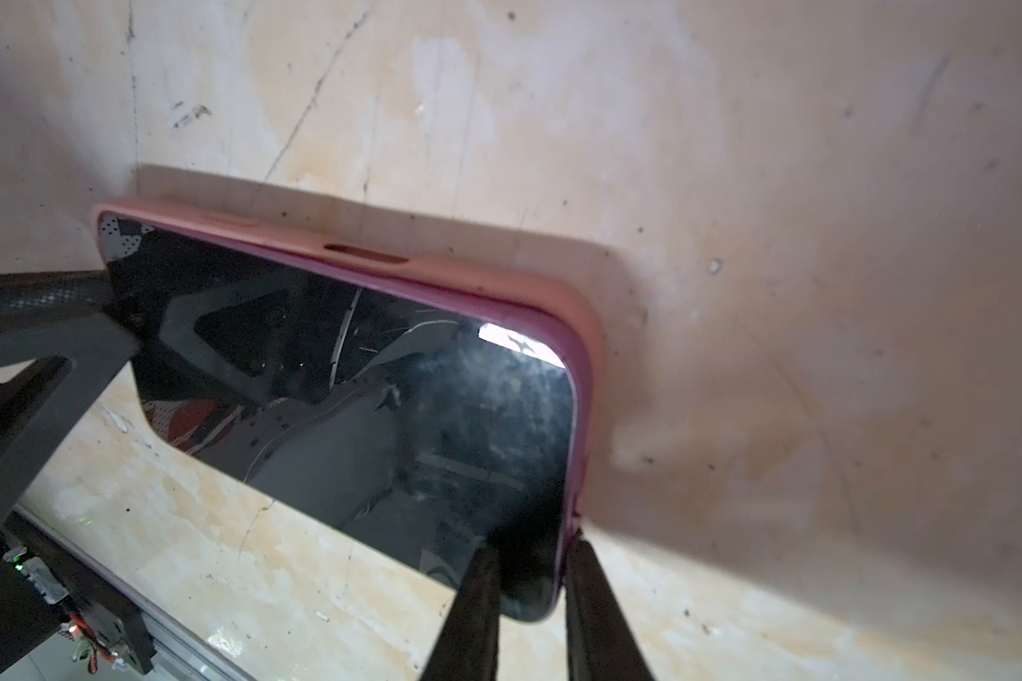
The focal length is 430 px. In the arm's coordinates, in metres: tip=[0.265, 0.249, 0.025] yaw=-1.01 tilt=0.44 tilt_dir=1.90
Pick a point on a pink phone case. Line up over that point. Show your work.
Pink phone case: pixel (534, 305)
Spot straight below the gripper: (528, 578)
Gap right in the image ≈ -0.001 m
Gap up in the image ≈ 0.056 m
Image right, in the arm's axes = (cos(yaw), sin(yaw)) = (cos(-1.01), sin(-1.01)) = (0.532, -0.847)
Image up, in the arm's axes = (-sin(yaw), cos(yaw)) = (0.847, 0.532)
Move = gap right × image right + gap up × image up = -0.001 × (0.532, -0.847) + 0.056 × (0.847, 0.532) = (0.047, 0.031) m
New position = tip + move = (0.265, 0.249) + (0.047, 0.031) = (0.312, 0.280) m
Length of the move = √(0.047² + 0.031²) = 0.056 m
Lined up to begin with (within 0.02 m)? 0.056 ≥ 0.02, so no
